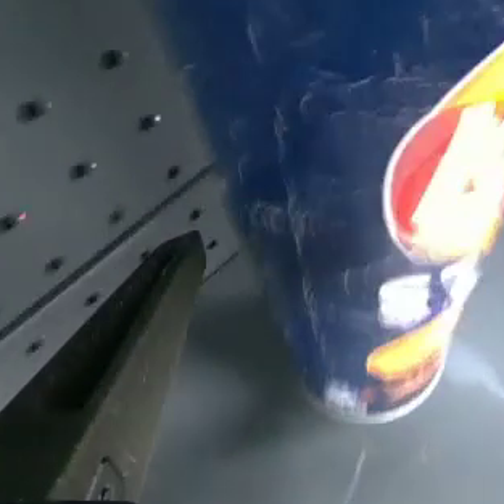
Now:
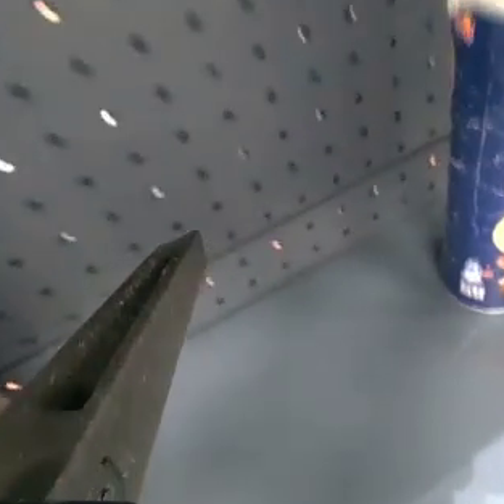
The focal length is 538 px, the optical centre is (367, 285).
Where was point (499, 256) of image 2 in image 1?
[383, 382]
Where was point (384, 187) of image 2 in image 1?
[168, 241]
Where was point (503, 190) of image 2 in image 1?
[374, 314]
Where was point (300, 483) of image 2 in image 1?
out of view
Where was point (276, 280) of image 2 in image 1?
hidden
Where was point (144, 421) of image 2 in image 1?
on the gripper
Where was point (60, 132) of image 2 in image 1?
out of view
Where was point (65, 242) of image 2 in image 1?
out of view
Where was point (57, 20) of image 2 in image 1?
out of view
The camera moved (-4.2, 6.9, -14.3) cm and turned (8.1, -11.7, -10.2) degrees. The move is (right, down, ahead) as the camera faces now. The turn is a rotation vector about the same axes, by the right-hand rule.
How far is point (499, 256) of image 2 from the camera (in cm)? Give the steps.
Same point in image 1: (383, 382)
Lens distortion: small
Corrected for the turn = (383, 382) rotated by (-8.1, 11.7, 10.2) degrees = (472, 478)
Shift in y = 478 − 256 = 222 px
Pixels from centre = 478 − 285 = 193 px
Depth = (focal length × move down − pixels from centre × move ahead) / shift = (538 × 6.9 − 193 × (-14.3)) / 222 = (3712.2 − (-2759.9)) / 222 = 6472.1 / 222 = 29.2 cm
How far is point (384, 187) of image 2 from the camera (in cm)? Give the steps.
Same point in image 1: (168, 241)
Lens distortion: small
Corrected for the turn = (168, 241) rotated by (-8.1, 11.7, 10.2) degrees = (290, 294)
Shift in y = 294 − 187 = 107 px
Pixels from centre = 294 − 285 = 9 px
Depth = (focal length × move down − pixels from centre × move ahead) / shift = (538 × 6.9 − 9 × (-14.3)) / 107 = (3712.2 − (-128.7)) / 107 = 3840.9 / 107 = 35.9 cm
